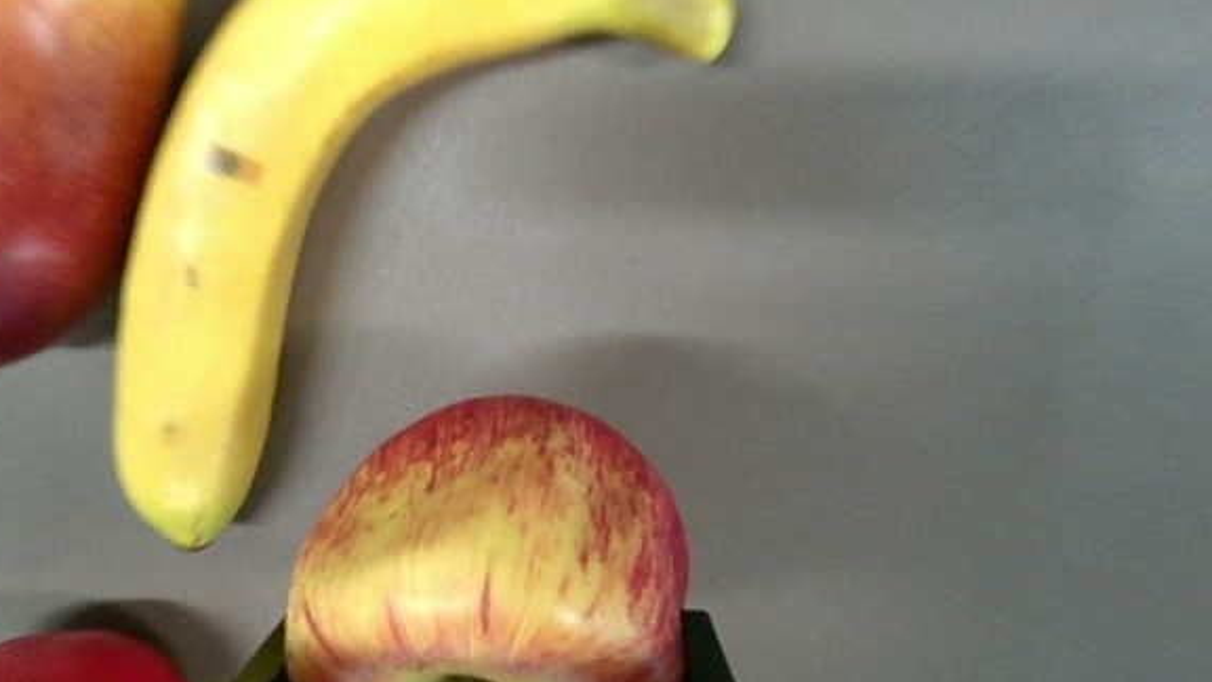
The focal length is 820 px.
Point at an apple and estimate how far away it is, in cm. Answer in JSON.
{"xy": [482, 628], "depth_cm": 11.1}
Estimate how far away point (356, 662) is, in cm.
11.5
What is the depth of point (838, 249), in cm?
20.3
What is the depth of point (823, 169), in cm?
19.8
